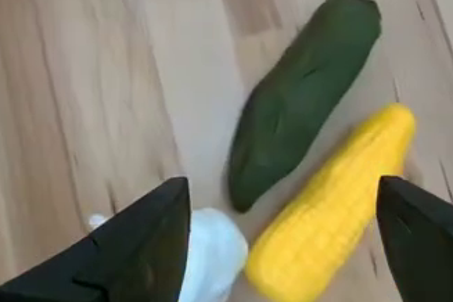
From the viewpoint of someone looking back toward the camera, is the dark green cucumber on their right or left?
left
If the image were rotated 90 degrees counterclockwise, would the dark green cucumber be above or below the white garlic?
above
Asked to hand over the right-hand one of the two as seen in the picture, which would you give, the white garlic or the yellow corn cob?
the yellow corn cob
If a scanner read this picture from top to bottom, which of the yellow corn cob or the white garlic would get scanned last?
the white garlic
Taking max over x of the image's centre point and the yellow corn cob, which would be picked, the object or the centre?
the object
